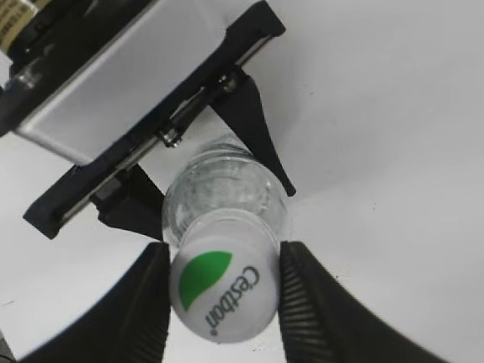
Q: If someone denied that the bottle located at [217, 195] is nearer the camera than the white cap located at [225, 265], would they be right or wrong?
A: right
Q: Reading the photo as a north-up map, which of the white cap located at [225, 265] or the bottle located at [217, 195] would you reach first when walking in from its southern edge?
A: the white cap
